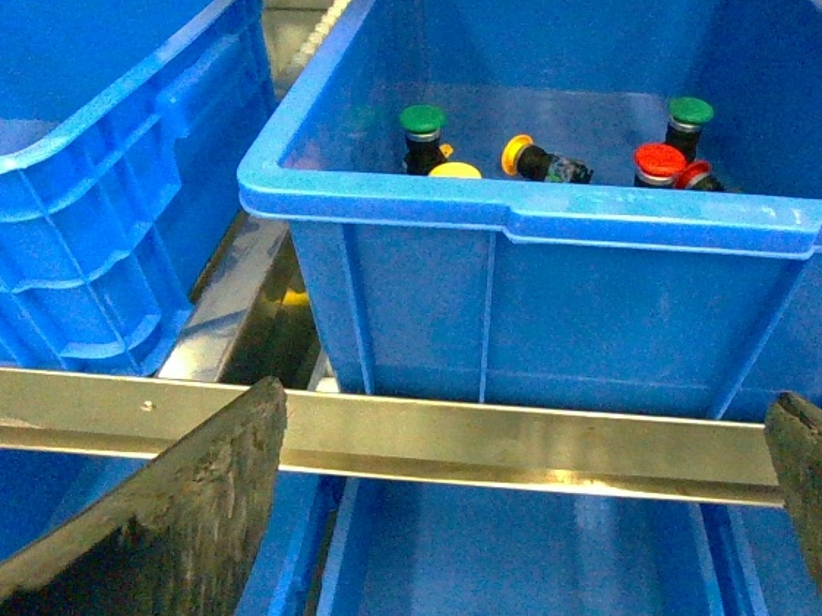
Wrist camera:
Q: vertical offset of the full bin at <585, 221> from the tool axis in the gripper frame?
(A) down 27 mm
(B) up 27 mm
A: A
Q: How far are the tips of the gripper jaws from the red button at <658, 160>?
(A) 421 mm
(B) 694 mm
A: A
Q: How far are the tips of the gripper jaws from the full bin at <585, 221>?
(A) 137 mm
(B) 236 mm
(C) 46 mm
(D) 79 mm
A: A
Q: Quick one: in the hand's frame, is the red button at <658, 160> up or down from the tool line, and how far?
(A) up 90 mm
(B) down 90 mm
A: B
